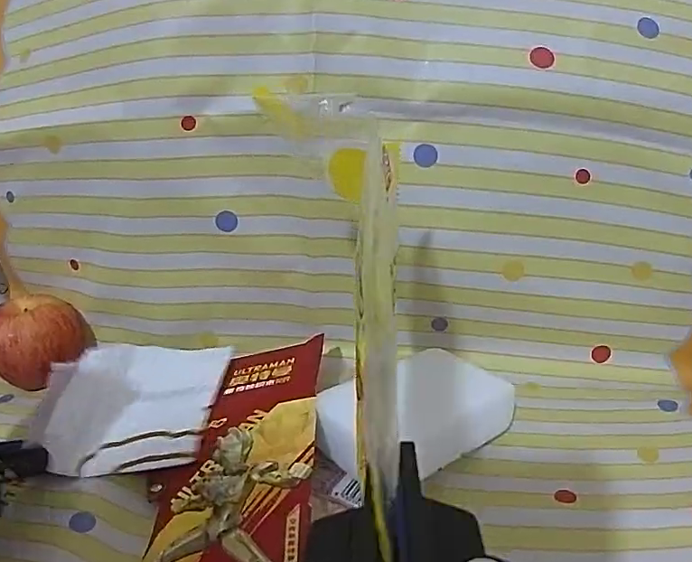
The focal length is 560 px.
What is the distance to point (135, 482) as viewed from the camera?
279 millimetres

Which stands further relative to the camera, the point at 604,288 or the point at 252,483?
the point at 604,288

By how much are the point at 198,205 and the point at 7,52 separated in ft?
0.729

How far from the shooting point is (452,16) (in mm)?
317

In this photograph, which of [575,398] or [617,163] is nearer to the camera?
[617,163]

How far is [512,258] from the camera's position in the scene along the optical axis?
35.2cm

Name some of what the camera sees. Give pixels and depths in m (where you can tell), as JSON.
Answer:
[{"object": "yellow-striped dotted sheet", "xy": [472, 106], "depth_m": 0.326}, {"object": "yellow plastic wrapper", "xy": [377, 266]}]

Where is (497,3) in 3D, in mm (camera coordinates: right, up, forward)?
(92, 178, 312)

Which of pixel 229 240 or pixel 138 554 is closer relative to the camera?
pixel 138 554

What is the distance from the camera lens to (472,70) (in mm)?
321

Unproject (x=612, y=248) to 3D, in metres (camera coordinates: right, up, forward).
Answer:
(0.174, 0.025, 0.337)

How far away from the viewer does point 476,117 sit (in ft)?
1.073

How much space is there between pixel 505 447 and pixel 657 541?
0.352ft

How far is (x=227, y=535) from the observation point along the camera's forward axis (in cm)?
22.4

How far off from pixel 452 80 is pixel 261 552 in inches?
11.04

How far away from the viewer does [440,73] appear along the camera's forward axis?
0.324 metres

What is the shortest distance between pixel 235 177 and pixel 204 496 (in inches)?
7.89

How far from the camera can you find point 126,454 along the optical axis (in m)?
0.287
